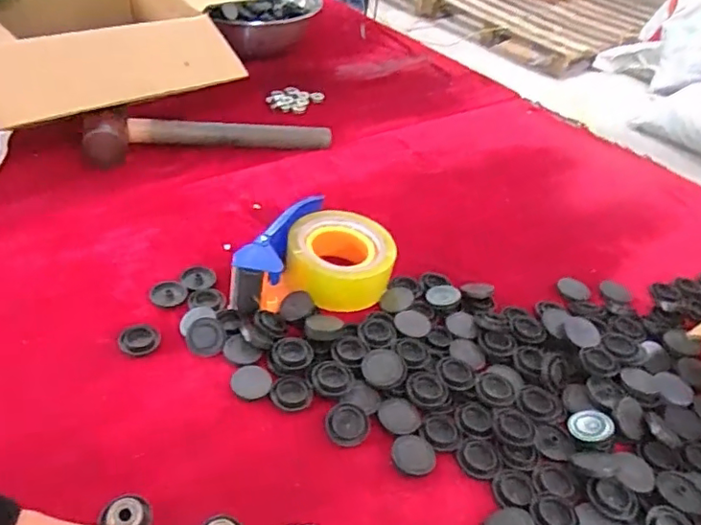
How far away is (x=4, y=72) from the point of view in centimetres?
63.7

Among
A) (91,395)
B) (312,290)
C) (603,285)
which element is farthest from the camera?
(603,285)

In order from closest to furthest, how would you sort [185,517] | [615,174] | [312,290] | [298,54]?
[185,517] < [312,290] < [615,174] < [298,54]

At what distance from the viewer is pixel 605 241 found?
71.8 cm

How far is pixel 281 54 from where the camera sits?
0.99m

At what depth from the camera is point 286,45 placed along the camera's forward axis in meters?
0.97

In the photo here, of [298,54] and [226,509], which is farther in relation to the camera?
[298,54]

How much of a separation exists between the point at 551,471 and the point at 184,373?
0.30m

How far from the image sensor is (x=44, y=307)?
50.4 centimetres

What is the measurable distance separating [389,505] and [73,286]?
13.85 inches

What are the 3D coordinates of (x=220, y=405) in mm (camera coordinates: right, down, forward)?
(-104, 114, 442)

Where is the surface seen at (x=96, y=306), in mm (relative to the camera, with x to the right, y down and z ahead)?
(-235, 40, 508)

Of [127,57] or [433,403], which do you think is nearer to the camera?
[433,403]

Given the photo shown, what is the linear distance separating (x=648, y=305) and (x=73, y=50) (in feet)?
2.36

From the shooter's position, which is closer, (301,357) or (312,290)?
(301,357)

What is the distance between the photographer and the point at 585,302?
0.61 metres

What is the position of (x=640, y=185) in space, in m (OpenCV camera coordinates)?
(0.418, -0.112, 0.854)

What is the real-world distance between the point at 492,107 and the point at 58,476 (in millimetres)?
847

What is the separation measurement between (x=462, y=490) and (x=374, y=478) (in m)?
0.07

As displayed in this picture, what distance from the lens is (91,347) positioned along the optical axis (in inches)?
18.61

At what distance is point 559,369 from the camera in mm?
516

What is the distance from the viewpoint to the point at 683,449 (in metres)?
0.48

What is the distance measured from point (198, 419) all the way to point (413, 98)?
2.281ft
